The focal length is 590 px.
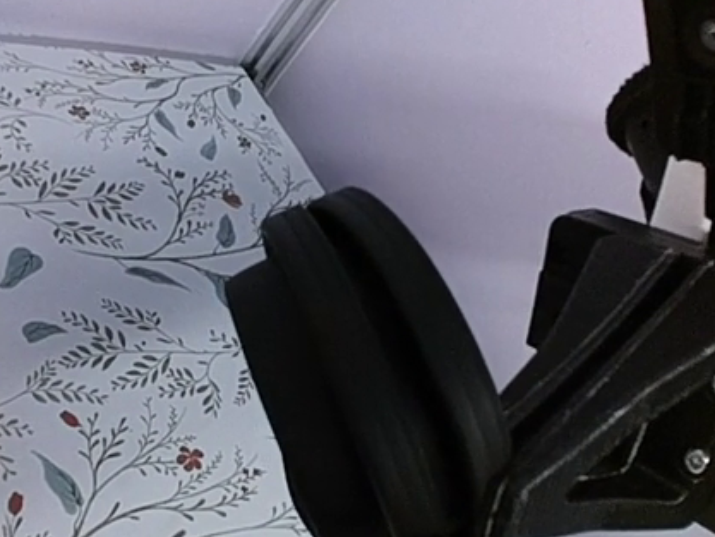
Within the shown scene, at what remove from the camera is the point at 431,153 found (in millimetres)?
500

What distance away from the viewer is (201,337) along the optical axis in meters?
0.325

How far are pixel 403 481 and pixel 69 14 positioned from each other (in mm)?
459

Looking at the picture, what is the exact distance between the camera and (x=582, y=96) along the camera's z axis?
1.359 ft

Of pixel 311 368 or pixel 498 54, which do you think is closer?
pixel 311 368

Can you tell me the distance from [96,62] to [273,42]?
208 mm

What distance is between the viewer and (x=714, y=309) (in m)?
0.110

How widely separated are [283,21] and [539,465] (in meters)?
0.541

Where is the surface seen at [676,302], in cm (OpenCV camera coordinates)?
(7.0, 0.7, 11.5)

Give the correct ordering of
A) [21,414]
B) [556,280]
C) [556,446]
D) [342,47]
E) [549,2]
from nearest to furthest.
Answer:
1. [556,446]
2. [556,280]
3. [21,414]
4. [549,2]
5. [342,47]

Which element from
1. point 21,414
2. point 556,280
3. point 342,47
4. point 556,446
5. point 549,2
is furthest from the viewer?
point 342,47

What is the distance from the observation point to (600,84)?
403mm

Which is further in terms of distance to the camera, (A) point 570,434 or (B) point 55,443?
(B) point 55,443

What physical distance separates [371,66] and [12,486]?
0.455 meters

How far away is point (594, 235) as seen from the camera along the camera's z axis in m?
0.150

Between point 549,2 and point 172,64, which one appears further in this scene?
point 172,64

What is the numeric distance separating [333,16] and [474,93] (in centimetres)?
17.6

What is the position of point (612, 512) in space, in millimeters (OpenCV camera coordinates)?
(55, 51, 109)

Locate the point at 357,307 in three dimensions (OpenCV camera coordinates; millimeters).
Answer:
(0, 6, 93)

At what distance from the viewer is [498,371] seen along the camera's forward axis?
0.483 m

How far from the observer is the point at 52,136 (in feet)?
1.099

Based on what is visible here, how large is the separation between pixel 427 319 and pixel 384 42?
47.7cm

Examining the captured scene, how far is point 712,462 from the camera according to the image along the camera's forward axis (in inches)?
4.65
